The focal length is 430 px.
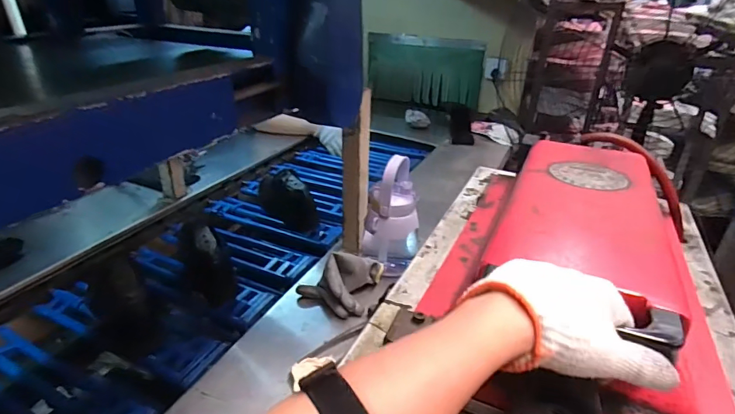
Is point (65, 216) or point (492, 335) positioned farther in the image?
point (65, 216)

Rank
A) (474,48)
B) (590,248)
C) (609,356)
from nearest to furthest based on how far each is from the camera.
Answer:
(609,356), (590,248), (474,48)

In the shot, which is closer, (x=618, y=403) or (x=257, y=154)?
(x=618, y=403)

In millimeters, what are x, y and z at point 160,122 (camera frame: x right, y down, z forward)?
(-208, -85, 431)

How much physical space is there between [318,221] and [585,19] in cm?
123.6

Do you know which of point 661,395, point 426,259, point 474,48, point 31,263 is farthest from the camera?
point 474,48

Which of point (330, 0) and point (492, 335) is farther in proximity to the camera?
point (330, 0)

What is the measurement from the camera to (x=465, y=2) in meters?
1.80

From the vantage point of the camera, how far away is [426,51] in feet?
6.43

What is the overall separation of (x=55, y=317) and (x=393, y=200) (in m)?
0.62

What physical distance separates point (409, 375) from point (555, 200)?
1.123ft

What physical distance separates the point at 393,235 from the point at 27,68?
1195 millimetres

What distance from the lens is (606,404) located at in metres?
0.35

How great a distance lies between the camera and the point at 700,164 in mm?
1669

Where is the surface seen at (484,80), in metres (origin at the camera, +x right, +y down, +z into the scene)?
(0.515, -0.558, 1.893)

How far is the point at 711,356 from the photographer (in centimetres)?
41.2

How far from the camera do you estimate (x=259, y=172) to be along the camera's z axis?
133.2cm

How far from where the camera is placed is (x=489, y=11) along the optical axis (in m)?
1.78

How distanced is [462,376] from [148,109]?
373mm

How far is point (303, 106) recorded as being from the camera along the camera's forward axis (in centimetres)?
62.8

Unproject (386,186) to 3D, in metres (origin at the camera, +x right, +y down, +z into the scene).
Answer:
(0.033, -0.035, 0.755)

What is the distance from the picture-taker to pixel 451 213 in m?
0.76

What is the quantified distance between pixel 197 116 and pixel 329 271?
35.1 centimetres
